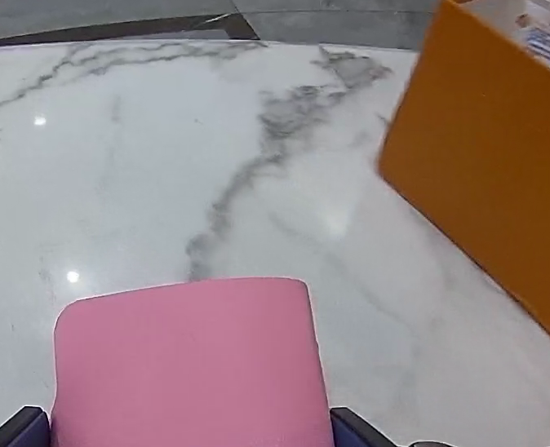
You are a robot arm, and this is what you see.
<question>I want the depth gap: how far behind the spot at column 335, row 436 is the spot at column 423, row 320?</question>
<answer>6.1 inches</answer>
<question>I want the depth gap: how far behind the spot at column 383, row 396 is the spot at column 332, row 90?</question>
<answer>5.6 inches</answer>
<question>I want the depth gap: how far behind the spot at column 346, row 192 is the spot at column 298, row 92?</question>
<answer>2.1 inches</answer>
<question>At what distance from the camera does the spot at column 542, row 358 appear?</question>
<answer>10.9 inches</answer>
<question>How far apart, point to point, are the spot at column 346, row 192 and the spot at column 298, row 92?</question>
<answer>3.5 inches</answer>
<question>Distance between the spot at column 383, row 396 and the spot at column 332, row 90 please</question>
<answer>8.3 inches</answer>
